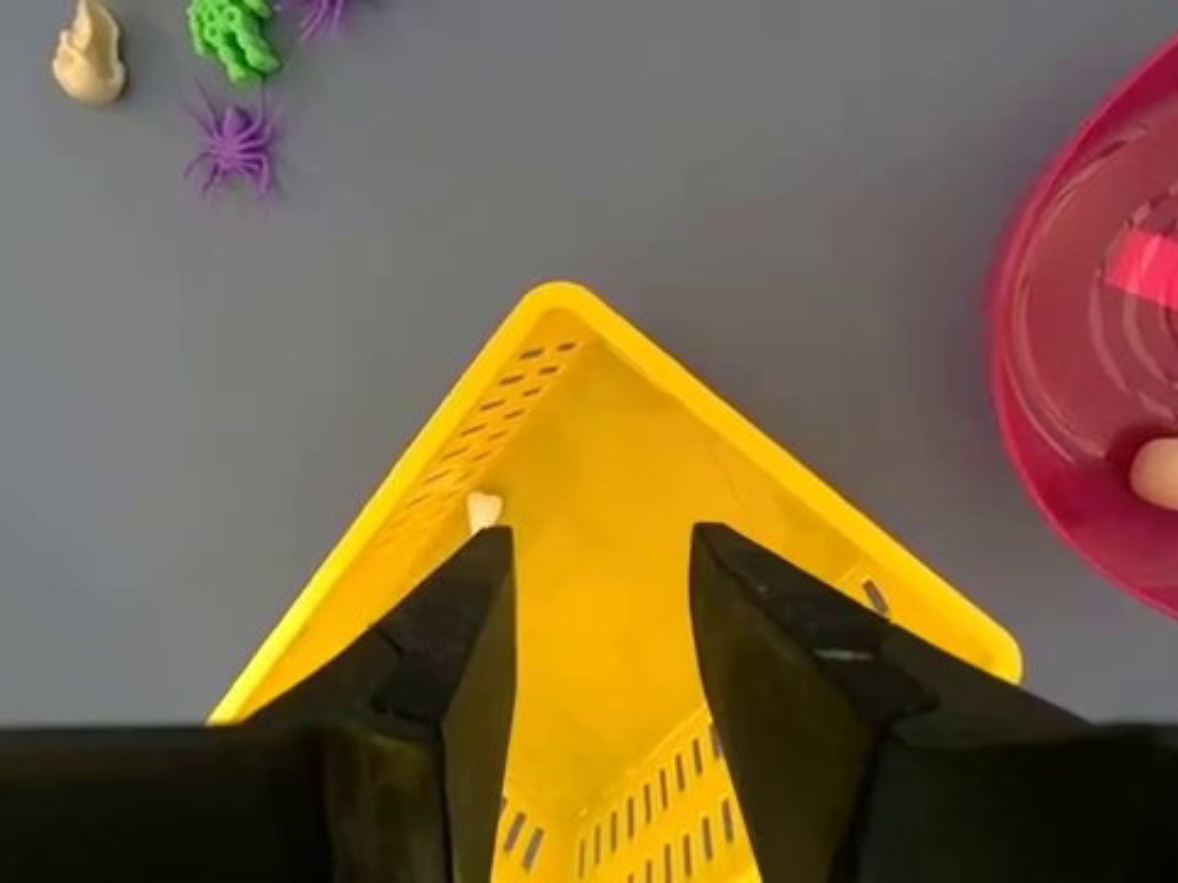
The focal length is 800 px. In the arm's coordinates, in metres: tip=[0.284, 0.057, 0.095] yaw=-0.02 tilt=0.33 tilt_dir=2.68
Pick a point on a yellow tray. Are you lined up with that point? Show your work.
Yellow tray: pixel (577, 467)
Where the gripper would land: (681, 430)
Error right in the image ≈ -0.026 m
Error up in the image ≈ -0.012 m
Image right, in the arm's axes = (cos(yaw), sin(yaw)) = (cos(-0.02), sin(-0.02)) = (1.000, -0.020)
Image up, in the arm's axes = (-sin(yaw), cos(yaw)) = (0.020, 1.000)
Move = error right × image right + error up × image up = -0.026 × (1.000, -0.020) + (-0.012) × (0.020, 1.000) = (-0.026, -0.011) m
New position = tip + move = (0.284, 0.057) + (-0.026, -0.011) = (0.258, 0.046) m
Length of the move = √((-0.026)² + (-0.011)²) = 0.028 m
Lined up (within 0.02 m)? 0.028 ≥ 0.02, so no
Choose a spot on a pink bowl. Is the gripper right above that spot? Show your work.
Pink bowl: pixel (1164, 369)
Where the gripper would land: (681, 430)
Error right in the image ≈ 0.102 m
Error up in the image ≈ 0.019 m
Image right, in the arm's axes = (cos(yaw), sin(yaw)) = (cos(-0.02), sin(-0.02)) = (1.000, -0.020)
Image up, in the arm's axes = (-sin(yaw), cos(yaw)) = (0.020, 1.000)
Move = error right × image right + error up × image up = 0.102 × (1.000, -0.020) + 0.019 × (0.020, 1.000) = (0.102, 0.017) m
New position = tip + move = (0.284, 0.057) + (0.102, 0.017) = (0.386, 0.074) m
Length of the move = √(0.102² + 0.017²) = 0.103 m
Lined up (within 0.02 m)? 0.103 ≥ 0.02, so no
